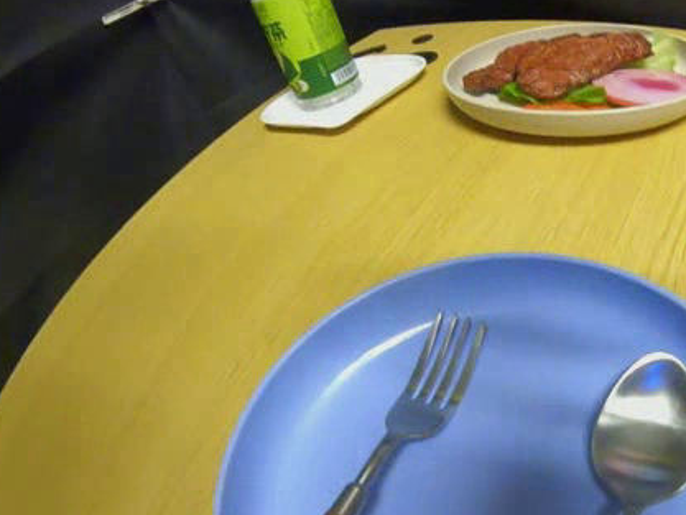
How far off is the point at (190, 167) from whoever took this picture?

52.1 cm

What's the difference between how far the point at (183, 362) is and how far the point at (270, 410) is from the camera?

8.3 cm

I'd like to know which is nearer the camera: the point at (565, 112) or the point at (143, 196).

The point at (565, 112)

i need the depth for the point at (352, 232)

31.4 cm

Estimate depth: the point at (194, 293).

33.6 cm

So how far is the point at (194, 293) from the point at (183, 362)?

5.9 cm

